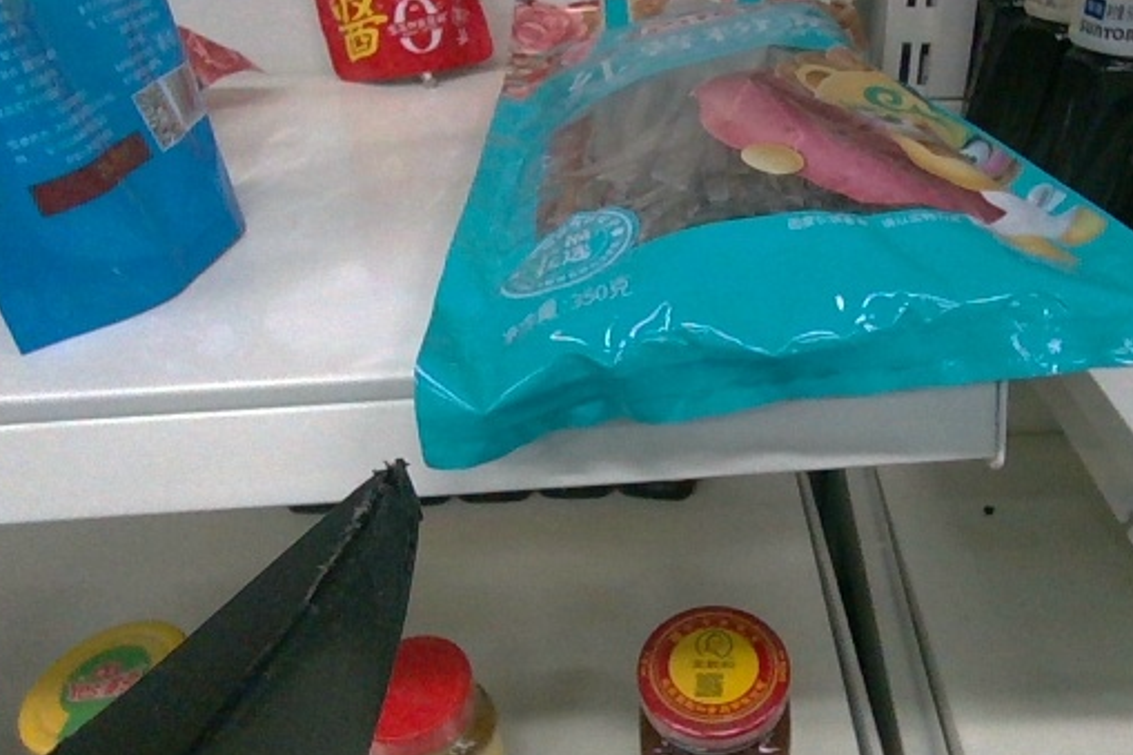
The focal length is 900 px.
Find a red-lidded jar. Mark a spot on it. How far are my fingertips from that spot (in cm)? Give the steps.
Where the fingertips would meet: pixel (776, 513), depth ≈ 10.0 cm
Red-lidded jar: pixel (715, 727), depth ≈ 37.3 cm
Ahead = object depth - fingertip depth = 37.3 - 10.0 = 27.3 cm
Right of the fingertips ≈ -0.2 cm
Down from the fingertips ≈ 15.1 cm
Straight-line distance = √(ahead² + right² + down²) = √(27.3² + (-0.2)² + 15.1²) = 31.2 cm
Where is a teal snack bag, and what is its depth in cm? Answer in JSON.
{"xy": [103, 203], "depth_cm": 27.7}
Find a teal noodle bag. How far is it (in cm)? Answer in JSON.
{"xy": [720, 217], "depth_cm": 25.5}
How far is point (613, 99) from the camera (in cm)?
37.1
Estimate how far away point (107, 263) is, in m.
0.282
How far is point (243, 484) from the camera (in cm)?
26.0
